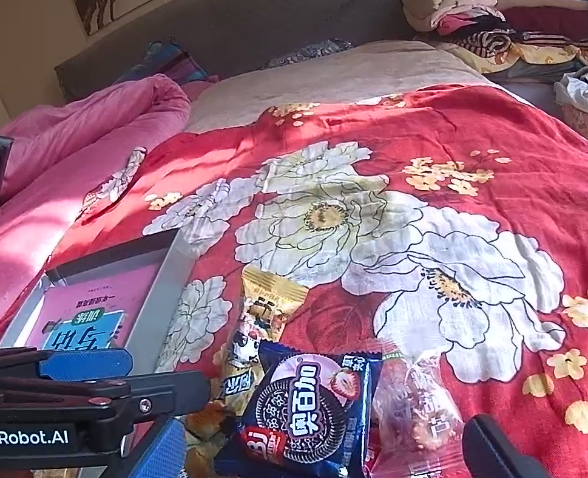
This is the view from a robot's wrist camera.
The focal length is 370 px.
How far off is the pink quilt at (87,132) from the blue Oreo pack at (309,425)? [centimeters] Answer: 91.8
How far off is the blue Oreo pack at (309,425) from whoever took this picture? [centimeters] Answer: 13.0
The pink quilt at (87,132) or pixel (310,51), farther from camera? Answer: pixel (310,51)
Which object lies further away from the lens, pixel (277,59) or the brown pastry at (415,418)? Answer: pixel (277,59)
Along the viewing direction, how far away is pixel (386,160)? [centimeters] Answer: 40.0
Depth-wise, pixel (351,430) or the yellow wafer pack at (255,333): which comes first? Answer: pixel (351,430)
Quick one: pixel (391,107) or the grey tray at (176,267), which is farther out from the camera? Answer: pixel (391,107)
